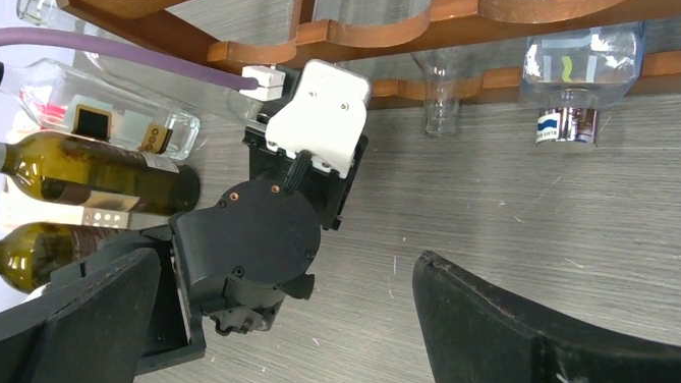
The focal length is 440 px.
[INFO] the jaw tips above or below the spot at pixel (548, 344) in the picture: above
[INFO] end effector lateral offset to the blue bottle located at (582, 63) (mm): 175 to the right
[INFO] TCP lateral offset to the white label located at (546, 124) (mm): 162 to the right
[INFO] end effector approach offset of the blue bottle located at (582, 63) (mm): 146
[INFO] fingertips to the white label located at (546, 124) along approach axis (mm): 130
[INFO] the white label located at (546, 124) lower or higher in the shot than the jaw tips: higher
